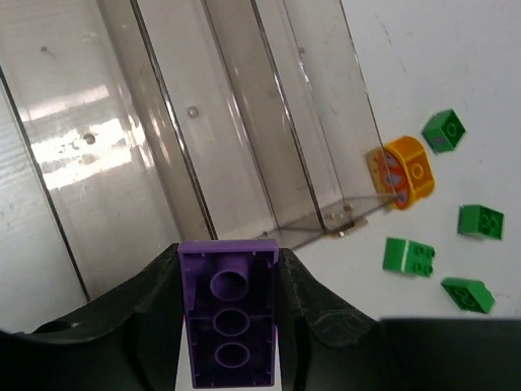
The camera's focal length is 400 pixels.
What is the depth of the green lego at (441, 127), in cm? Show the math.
Physical span ≈ 4.0 cm
Endpoints: (433, 115), (455, 147)
Apparent span = √((455 - 433)² + (147 - 115)²) = 39 px
Depth = focal length × physical span / apparent span = 400 × 4.0 / 39 = 41.0 cm
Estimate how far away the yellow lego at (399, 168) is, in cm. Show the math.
Physical span ≈ 5.6 cm
Endpoints: (388, 144), (415, 201)
Apparent span = √((415 - 388)² + (201 - 144)²) = 63 px
Depth = focal length × physical span / apparent span = 400 × 5.6 / 63 = 35.6 cm
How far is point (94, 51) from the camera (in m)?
0.269
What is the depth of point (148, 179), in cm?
28.4
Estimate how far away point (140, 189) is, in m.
0.281
